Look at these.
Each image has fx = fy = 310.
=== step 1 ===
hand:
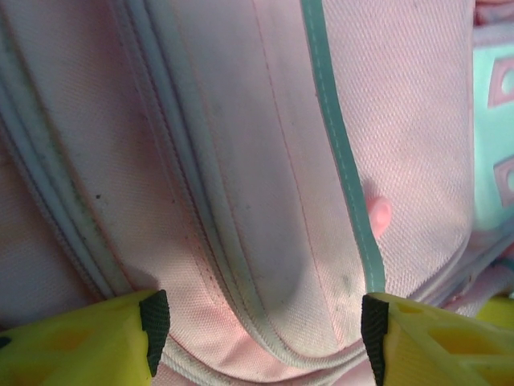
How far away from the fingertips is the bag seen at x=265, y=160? about 43 mm
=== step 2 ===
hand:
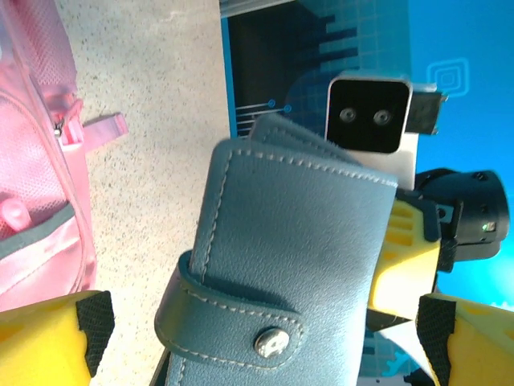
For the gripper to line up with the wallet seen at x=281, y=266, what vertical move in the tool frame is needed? up: 25 mm
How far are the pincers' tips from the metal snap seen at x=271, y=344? about 20 mm
